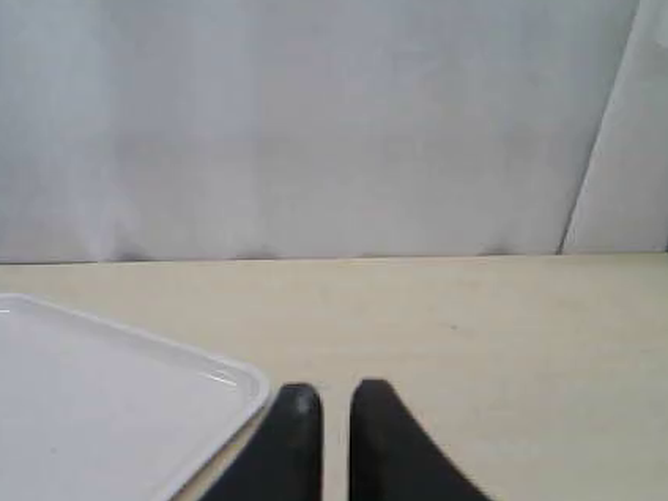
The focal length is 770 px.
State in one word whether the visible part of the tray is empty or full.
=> Empty
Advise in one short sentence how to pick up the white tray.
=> Grip the tray by its raised rim and keep it level as you lift.
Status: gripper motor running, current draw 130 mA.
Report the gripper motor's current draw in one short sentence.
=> The gripper motor is drawing 130 mA.
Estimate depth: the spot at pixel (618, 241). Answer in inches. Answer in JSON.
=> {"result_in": 29.7}
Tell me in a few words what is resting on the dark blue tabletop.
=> The tabletop is pale beige, with a white tray on it.
